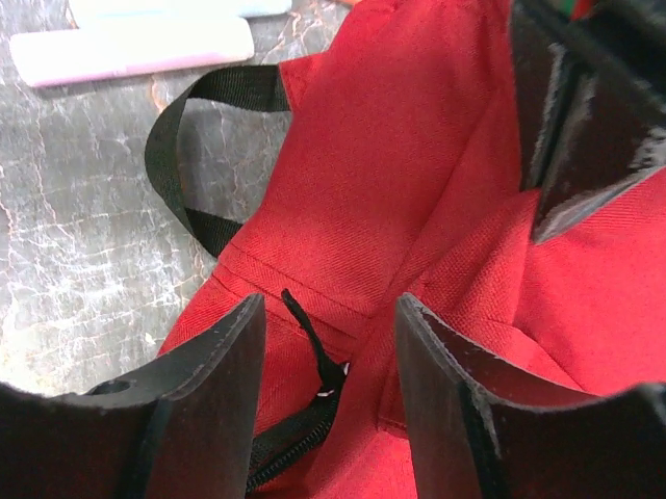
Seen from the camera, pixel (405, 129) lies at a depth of 0.194 meters.
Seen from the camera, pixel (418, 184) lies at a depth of 0.188 meters.
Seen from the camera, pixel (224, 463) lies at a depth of 0.091 meters.
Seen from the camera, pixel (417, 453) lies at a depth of 0.107 meters.
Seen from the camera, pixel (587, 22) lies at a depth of 0.091 meters.
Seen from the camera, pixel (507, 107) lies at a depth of 0.177 meters.
